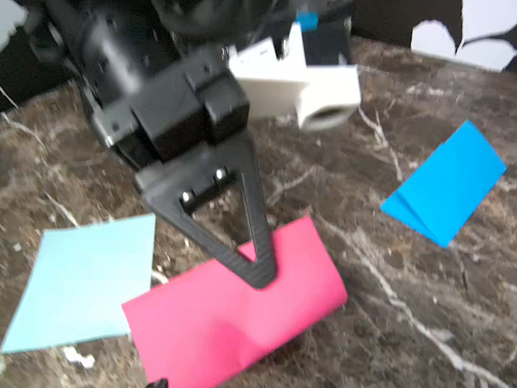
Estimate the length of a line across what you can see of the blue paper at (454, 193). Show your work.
True span ≈ 6.2 cm
Opposite edges: (424, 163), (472, 212)
Span in pixels = √((472 - 424)² + (212 - 163)²) = 69 px
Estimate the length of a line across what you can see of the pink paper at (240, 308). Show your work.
True span ≈ 11.3 cm
Opposite edges: (142, 360), (332, 261)
Span in pixels = √((332 - 142)² + (360 - 261)²) = 214 px
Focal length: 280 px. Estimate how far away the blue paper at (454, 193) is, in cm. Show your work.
Distance from the camera = focal length × true span / span in pixels = 280 × 6.2 / 69 = 25.2 cm
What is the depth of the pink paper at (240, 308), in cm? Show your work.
Distance from the camera = focal length × true span / span in pixels = 280 × 11.3 / 214 = 14.8 cm
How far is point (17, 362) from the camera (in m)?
0.224
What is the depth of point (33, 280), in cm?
26.8
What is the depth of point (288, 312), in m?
0.152
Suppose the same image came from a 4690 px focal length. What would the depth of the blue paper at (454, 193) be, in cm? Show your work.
Distance from the camera = focal length × true span / span in pixels = 4690 × 6.2 / 69 = 421.4 cm
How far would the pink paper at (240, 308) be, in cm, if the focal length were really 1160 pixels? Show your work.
Distance from the camera = focal length × true span / span in pixels = 1160 × 11.3 / 214 = 61.3 cm
